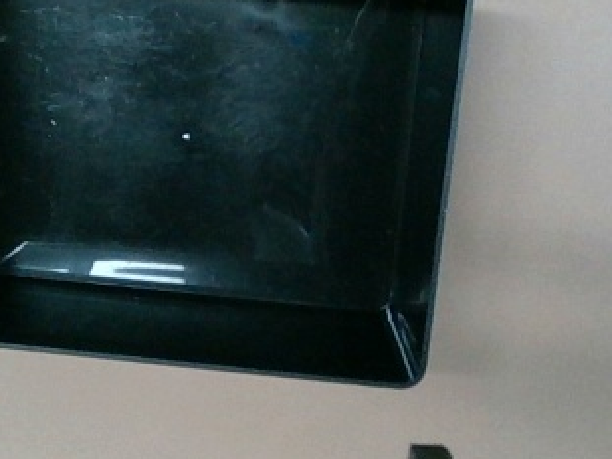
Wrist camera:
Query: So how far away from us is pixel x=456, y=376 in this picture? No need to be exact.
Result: 57 cm or so.
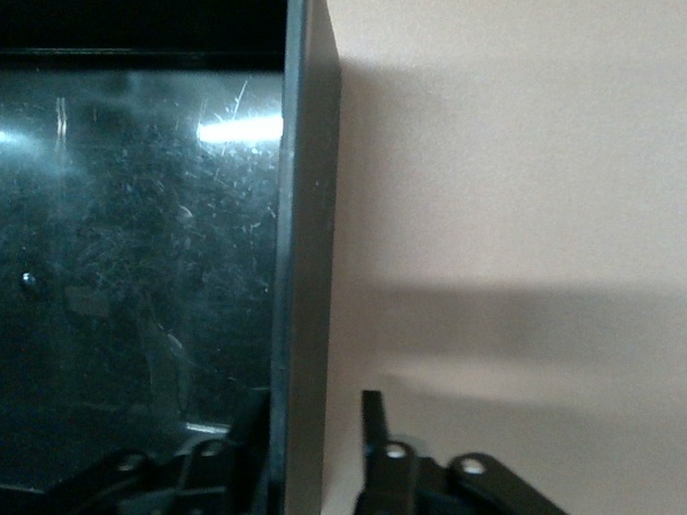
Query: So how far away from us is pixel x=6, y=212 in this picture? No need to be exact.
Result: 22 cm or so.
